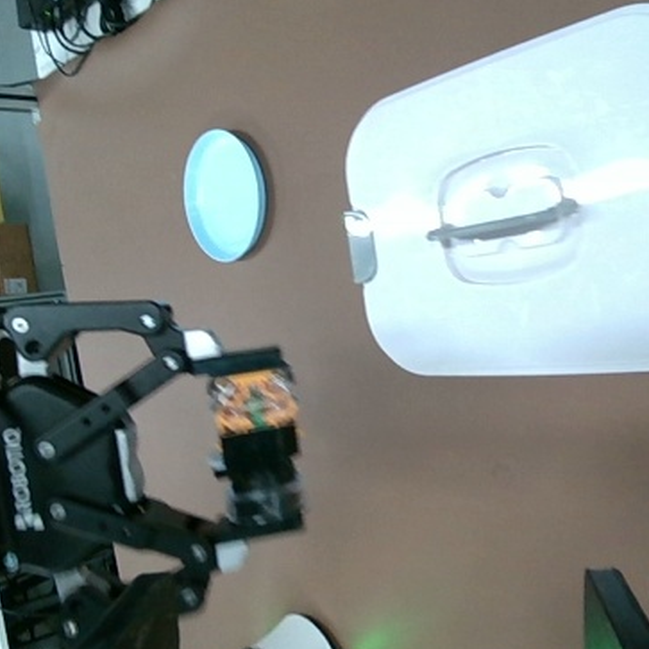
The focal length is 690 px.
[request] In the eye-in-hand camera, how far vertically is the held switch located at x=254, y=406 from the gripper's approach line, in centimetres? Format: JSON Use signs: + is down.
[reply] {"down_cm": -1.5}
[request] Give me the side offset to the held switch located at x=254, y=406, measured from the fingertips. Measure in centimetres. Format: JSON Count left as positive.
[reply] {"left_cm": 5.8}
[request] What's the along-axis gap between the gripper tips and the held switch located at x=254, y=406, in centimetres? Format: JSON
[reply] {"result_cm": 12.2}
